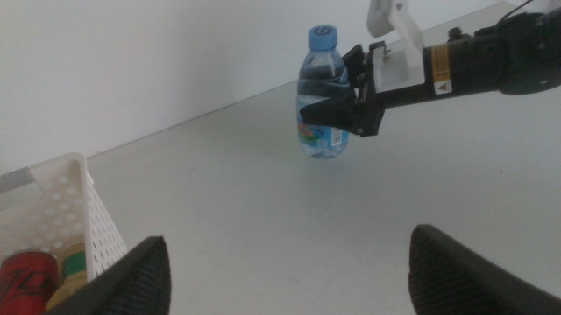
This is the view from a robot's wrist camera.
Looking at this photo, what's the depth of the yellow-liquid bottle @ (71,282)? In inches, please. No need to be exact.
15 inches
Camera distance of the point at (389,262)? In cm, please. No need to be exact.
42 centimetres
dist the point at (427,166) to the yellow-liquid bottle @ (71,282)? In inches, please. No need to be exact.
17 inches
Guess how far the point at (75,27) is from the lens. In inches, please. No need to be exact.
19 inches
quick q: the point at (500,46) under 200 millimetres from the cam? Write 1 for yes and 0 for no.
0
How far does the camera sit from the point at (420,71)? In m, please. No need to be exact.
0.39 metres
